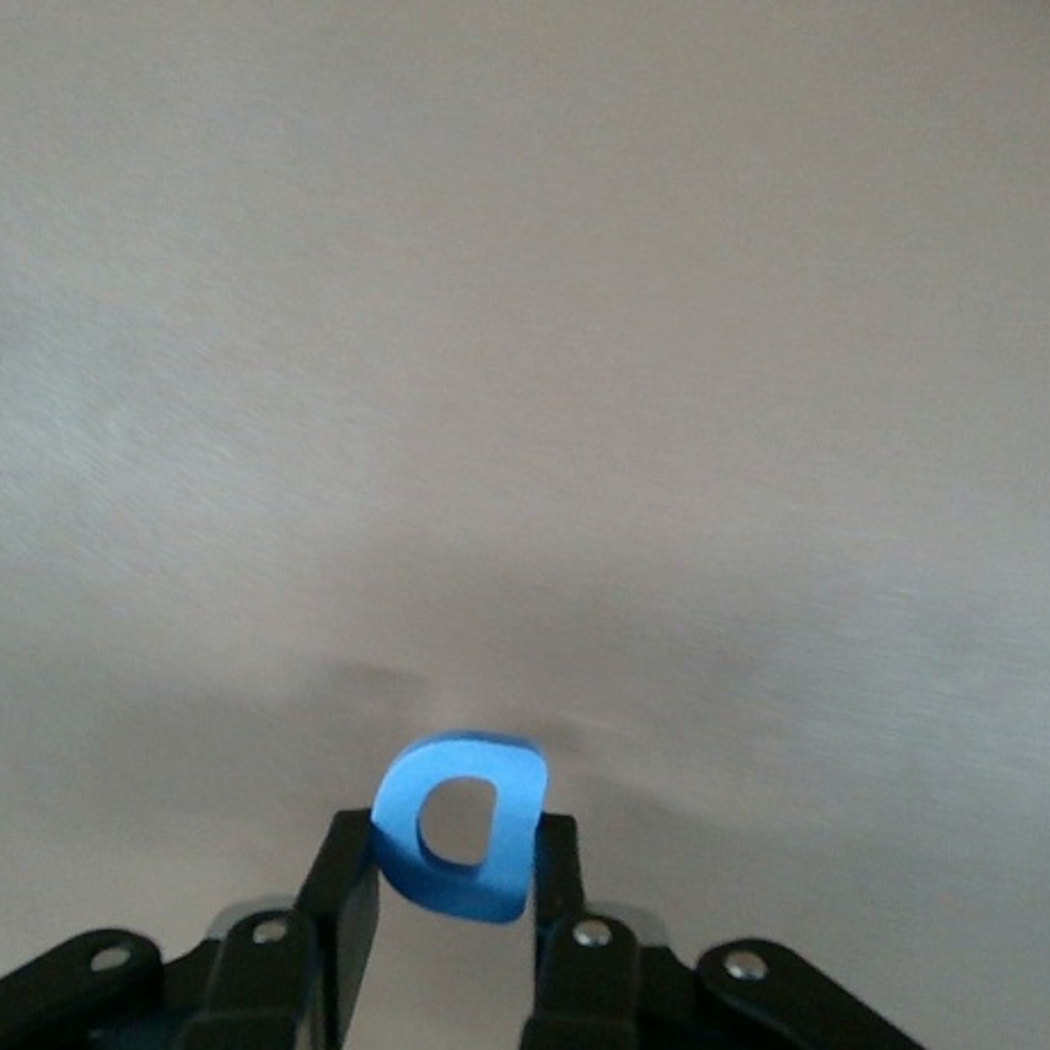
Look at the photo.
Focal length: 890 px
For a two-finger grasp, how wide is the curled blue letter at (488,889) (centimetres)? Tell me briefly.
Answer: About 2.8 cm, judging by the image.
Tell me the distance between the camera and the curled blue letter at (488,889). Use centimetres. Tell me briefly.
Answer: 15.3 cm from the camera.
